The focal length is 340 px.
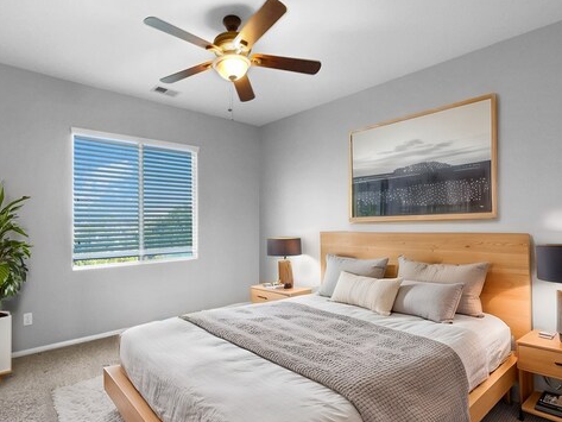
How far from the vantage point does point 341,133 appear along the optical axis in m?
4.23

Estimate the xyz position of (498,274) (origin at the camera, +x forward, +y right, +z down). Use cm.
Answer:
(300, 176, 53)

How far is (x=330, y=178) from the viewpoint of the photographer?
14.2ft

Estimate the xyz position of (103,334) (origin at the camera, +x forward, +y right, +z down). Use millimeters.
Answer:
(3588, -2004, 1397)

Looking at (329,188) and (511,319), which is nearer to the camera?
(511,319)

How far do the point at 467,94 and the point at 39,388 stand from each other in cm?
441

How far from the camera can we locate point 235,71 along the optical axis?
7.87 feet

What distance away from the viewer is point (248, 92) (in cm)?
281

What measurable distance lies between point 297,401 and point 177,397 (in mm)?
600

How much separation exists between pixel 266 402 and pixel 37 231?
304cm

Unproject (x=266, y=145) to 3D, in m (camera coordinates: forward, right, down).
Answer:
(5.21, -0.24, -0.96)

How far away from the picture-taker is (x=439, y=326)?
99.6 inches

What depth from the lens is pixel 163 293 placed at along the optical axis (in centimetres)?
413

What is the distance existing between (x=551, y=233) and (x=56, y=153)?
445 cm

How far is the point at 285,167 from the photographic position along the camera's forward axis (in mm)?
4882

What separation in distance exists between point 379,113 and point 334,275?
1.79 m

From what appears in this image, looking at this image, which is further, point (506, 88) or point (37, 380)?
point (506, 88)

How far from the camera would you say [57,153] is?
11.0 ft

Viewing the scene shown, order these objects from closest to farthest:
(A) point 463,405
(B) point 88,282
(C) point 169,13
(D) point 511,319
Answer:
1. (A) point 463,405
2. (C) point 169,13
3. (D) point 511,319
4. (B) point 88,282

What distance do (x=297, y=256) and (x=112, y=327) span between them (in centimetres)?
247

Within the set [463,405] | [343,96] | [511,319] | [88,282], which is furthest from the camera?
[343,96]

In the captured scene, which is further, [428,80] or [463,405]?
[428,80]

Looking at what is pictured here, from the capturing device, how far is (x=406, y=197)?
3622 mm
